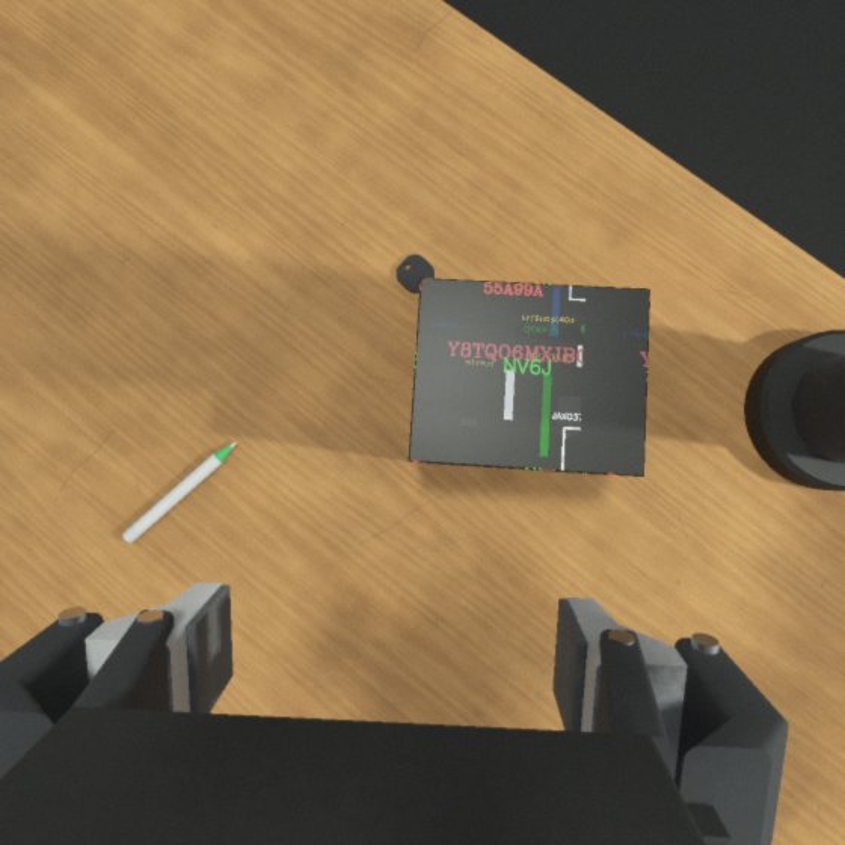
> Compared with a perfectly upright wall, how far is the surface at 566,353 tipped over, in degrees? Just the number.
90
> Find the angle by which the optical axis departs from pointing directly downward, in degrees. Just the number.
5
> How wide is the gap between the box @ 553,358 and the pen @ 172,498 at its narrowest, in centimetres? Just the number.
11.0
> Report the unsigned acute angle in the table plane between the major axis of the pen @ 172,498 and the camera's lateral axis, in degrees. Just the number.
42
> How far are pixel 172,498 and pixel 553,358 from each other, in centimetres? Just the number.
23.5
